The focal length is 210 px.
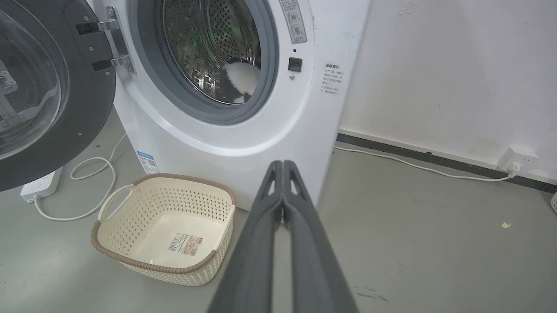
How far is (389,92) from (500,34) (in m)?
0.348

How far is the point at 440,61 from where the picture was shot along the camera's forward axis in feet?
2.282

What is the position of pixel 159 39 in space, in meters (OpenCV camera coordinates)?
(-0.280, -0.277, 0.499)

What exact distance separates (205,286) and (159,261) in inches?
5.75

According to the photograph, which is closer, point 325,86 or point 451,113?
point 325,86

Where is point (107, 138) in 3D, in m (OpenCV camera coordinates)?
(-0.800, -0.076, 0.985)

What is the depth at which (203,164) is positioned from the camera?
60.1 cm

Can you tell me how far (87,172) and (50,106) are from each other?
1.700 ft

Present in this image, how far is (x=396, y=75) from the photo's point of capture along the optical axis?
30.28 inches

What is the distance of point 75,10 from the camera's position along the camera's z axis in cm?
37.7

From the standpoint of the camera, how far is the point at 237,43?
76.2 centimetres

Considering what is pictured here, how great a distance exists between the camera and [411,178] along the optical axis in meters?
0.845

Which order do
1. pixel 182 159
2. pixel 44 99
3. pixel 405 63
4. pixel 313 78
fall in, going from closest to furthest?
1. pixel 313 78
2. pixel 44 99
3. pixel 182 159
4. pixel 405 63

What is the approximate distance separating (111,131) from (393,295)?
1311 millimetres

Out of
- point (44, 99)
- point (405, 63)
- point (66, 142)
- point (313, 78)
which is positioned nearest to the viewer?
point (313, 78)

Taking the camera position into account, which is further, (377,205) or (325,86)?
(377,205)

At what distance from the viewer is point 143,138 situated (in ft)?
2.081

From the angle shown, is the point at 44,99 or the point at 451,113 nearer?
the point at 44,99

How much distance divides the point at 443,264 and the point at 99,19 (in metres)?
1.061

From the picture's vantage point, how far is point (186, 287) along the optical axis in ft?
1.703

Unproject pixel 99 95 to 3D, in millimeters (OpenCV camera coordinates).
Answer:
(-402, -136, 470)

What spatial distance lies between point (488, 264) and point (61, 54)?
116.6 centimetres

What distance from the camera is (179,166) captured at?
0.656m
